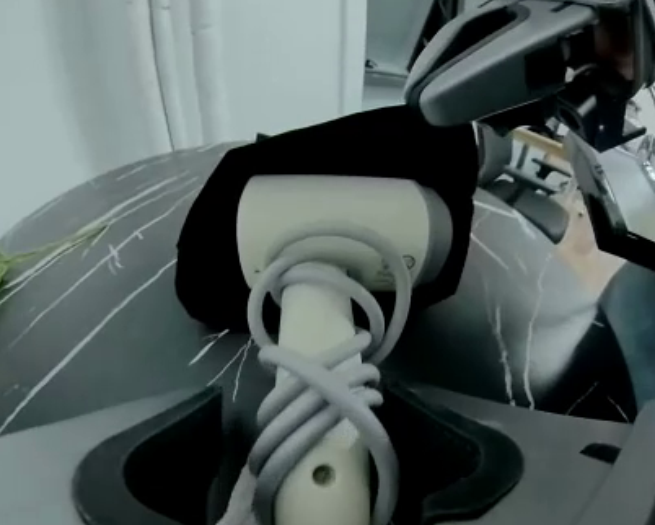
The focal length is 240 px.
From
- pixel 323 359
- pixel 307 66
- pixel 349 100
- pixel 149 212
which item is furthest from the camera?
pixel 349 100

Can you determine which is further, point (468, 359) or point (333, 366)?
point (468, 359)

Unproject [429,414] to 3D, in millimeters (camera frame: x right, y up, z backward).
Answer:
(39, -56, -81)

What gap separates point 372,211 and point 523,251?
21.5 centimetres

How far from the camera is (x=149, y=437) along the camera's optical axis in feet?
0.173

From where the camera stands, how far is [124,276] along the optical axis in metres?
0.163

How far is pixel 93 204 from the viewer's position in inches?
10.41

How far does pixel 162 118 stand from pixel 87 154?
0.325m

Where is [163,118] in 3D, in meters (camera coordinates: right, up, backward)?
(-0.440, 0.405, -0.535)

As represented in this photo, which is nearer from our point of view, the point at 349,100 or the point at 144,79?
the point at 144,79

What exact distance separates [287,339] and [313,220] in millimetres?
57

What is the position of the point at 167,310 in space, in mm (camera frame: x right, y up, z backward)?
(-107, -32, -143)

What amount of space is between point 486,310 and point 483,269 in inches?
1.94

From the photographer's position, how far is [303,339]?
104 millimetres

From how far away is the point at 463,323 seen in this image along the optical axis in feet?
0.492

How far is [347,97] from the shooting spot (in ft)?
3.060

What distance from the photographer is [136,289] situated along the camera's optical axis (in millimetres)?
154

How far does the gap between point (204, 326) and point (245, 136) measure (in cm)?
86.1

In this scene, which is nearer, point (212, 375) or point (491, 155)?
point (212, 375)

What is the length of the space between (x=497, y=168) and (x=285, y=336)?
1293 mm

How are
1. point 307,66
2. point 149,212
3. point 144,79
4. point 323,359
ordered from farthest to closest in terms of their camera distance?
point 307,66 → point 144,79 → point 149,212 → point 323,359

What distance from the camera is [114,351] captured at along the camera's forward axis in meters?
0.113

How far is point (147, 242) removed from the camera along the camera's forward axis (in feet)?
0.657
